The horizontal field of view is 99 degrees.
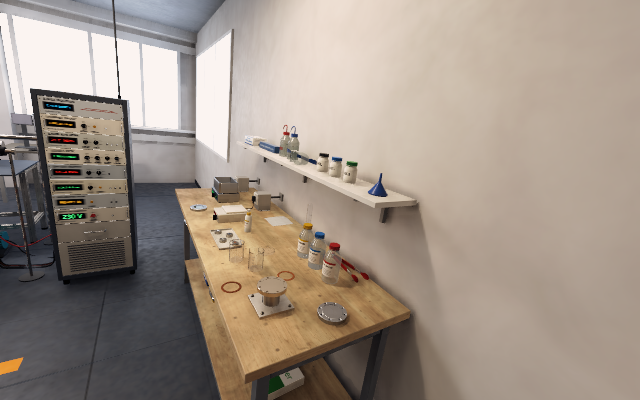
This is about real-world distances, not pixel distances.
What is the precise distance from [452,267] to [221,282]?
36.28 inches

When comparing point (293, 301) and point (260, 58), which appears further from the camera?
point (260, 58)

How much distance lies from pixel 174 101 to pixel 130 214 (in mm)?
3791

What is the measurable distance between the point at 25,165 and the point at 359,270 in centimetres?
357.8

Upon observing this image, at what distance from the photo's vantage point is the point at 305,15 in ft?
5.88

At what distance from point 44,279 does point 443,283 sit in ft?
10.45

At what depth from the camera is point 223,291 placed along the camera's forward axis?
1.11 metres

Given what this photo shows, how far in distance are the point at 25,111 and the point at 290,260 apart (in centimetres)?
564.9

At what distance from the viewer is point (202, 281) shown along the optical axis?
7.330 feet

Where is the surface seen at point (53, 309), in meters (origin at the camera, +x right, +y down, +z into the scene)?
(-2.016, 0.828, 2.074)

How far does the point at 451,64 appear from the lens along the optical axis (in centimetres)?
96.6

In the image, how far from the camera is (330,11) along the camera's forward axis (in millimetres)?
1558

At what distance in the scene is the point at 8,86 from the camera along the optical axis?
13.609 ft

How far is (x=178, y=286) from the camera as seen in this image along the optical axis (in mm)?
2522

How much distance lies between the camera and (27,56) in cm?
421.4

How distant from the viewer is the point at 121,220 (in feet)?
7.91

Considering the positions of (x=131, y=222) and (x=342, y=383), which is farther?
(x=131, y=222)

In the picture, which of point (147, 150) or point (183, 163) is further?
point (183, 163)

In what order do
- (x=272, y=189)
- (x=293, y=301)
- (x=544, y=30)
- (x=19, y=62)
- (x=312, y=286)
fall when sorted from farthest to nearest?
(x=19, y=62) → (x=272, y=189) → (x=312, y=286) → (x=293, y=301) → (x=544, y=30)

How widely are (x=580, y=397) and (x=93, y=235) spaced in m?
3.07

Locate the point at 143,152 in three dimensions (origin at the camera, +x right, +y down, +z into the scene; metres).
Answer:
(-3.459, -0.931, 5.373)

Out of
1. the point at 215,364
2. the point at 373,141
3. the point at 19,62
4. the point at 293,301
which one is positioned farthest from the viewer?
the point at 19,62

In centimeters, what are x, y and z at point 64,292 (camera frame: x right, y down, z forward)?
(-210.8, 76.3, 226.2)
